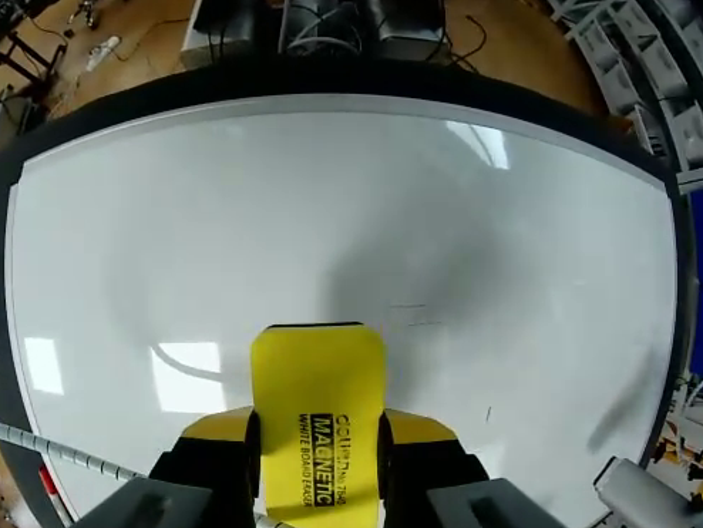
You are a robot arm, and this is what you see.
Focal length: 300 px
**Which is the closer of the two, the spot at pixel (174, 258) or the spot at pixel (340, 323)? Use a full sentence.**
Of the spot at pixel (174, 258) and the spot at pixel (340, 323), the lower depth value goes to the spot at pixel (340, 323).

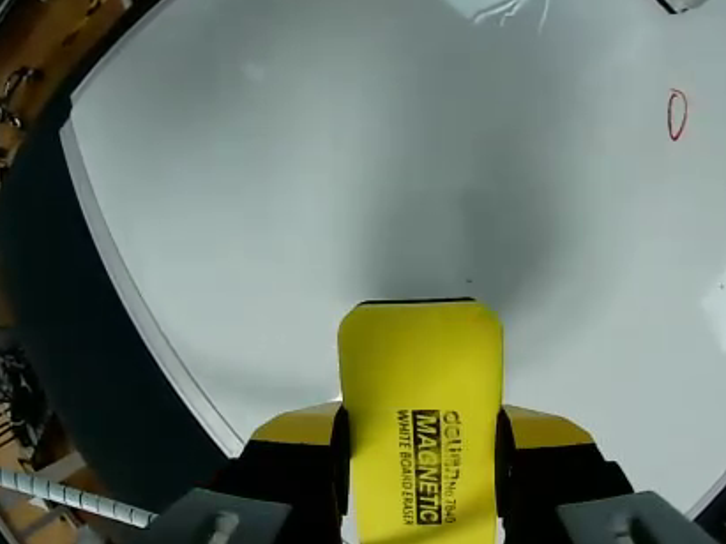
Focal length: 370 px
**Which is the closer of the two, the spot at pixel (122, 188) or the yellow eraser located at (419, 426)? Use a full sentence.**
Of the spot at pixel (122, 188) and the yellow eraser located at (419, 426), the lower depth value goes to the yellow eraser located at (419, 426).

